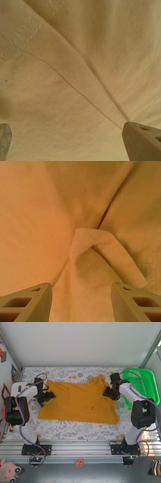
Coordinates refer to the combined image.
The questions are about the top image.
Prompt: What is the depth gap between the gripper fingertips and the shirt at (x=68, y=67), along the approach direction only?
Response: The shirt at (x=68, y=67) is 3.3 cm ahead.

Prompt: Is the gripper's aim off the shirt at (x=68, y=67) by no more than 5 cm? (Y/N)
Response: Y

